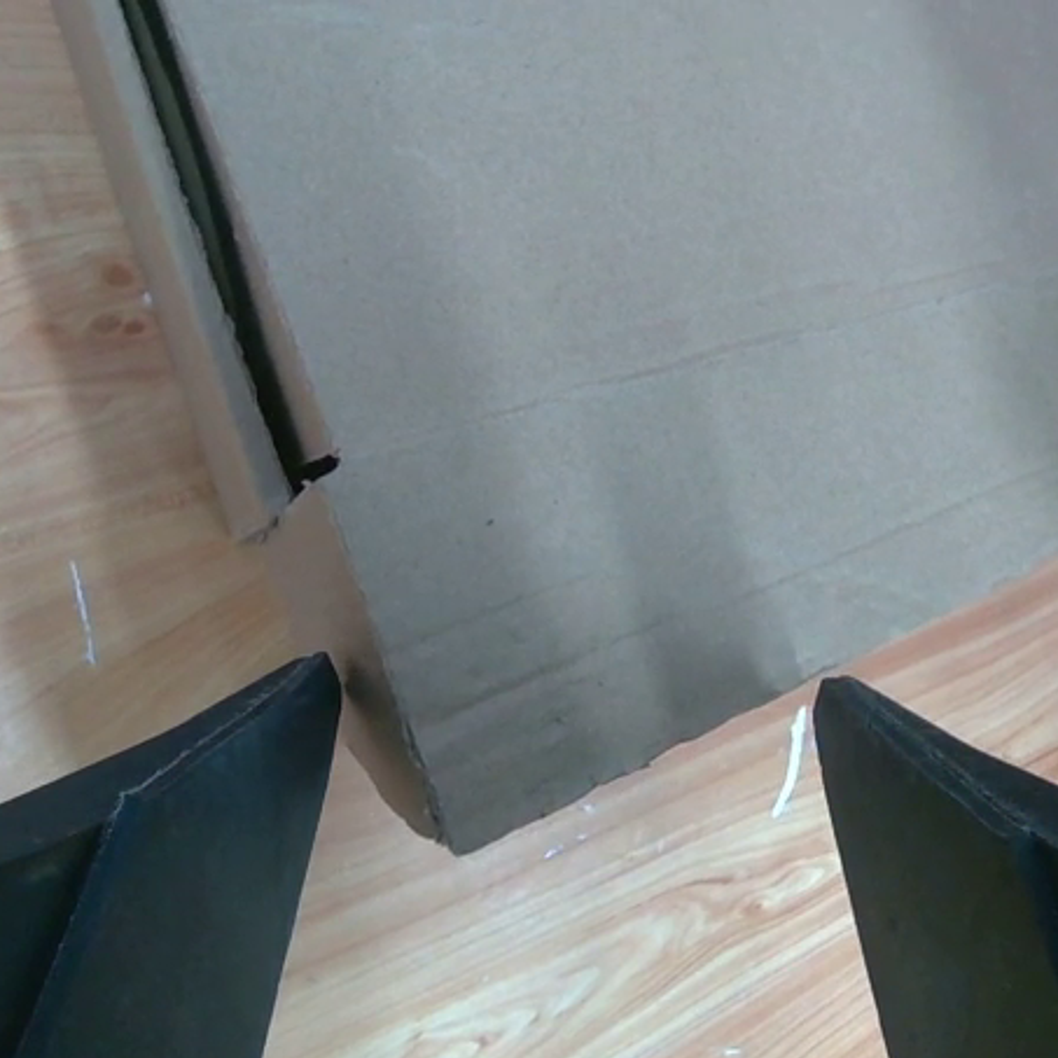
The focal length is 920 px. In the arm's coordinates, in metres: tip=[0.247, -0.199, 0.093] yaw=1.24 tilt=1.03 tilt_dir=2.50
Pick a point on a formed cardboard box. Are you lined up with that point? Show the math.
Formed cardboard box: pixel (715, 337)
Where the gripper would land, going straight down: (572, 682)
Gap right in the picture ≈ 0.024 m
Gap up in the picture ≈ 0.061 m
Picture right, in the arm's axes = (cos(yaw), sin(yaw)) = (cos(1.24), sin(1.24)) = (0.325, 0.946)
Picture up, in the arm's axes = (-sin(yaw), cos(yaw)) = (-0.946, 0.325)
Move = gap right × picture right + gap up × picture up = 0.024 × (0.325, 0.946) + 0.061 × (-0.946, 0.325) = (-0.050, 0.043) m
Target = tip + move = (0.247, -0.199) + (-0.050, 0.043) = (0.197, -0.156) m
Length of the move = √((-0.050)² + 0.043²) = 0.066 m
Lined up (within 0.02 m)? 0.066 ≥ 0.02, so no
